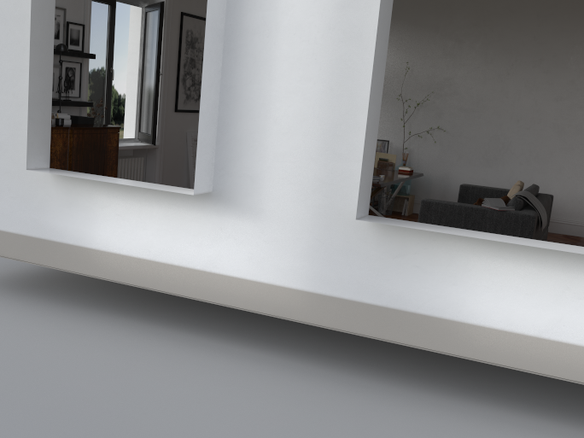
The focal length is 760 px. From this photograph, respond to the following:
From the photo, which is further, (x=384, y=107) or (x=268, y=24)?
(x=384, y=107)

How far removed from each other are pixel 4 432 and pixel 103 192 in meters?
2.54

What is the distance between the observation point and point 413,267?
17.8ft

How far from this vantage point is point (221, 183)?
592 cm

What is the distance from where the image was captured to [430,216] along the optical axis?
8720mm

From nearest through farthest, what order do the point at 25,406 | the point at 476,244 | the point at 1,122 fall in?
1. the point at 25,406
2. the point at 476,244
3. the point at 1,122

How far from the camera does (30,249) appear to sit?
265 inches

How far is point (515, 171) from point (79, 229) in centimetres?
744

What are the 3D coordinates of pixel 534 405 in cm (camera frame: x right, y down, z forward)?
(177, 137, 565)

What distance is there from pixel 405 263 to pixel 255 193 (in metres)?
1.26

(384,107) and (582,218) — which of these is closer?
(582,218)

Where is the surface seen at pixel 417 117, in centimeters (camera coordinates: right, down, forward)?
(197, -161, 1222)

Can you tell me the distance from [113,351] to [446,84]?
310 inches

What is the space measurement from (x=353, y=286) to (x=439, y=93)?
281 inches

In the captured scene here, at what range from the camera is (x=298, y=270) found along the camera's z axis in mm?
5757

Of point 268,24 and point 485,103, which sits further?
point 485,103

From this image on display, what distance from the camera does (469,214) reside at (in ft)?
28.1

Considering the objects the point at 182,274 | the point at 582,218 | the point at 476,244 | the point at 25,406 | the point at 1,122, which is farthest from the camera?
the point at 582,218

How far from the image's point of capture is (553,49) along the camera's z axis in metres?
11.4

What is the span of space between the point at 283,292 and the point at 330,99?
1498 millimetres

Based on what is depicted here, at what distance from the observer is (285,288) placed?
5.82 metres

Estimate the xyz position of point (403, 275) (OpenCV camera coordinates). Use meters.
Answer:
(0.79, 0.40, 5.45)

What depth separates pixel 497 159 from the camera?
466 inches
